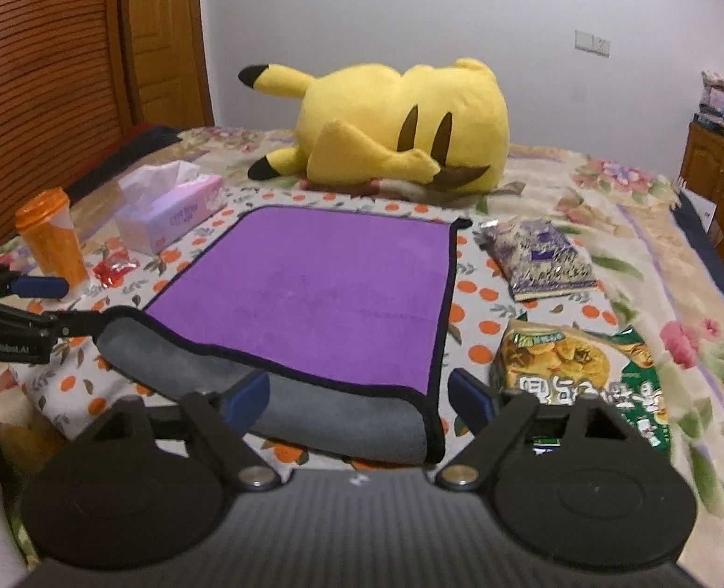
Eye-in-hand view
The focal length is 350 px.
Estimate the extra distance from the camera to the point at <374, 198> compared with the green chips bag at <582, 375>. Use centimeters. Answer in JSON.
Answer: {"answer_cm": 35.0}
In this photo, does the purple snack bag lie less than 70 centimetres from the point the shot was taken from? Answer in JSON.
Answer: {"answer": true}
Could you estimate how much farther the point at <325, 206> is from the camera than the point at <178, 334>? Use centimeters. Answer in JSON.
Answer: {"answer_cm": 20.8}
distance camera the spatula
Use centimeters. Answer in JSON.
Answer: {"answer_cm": null}
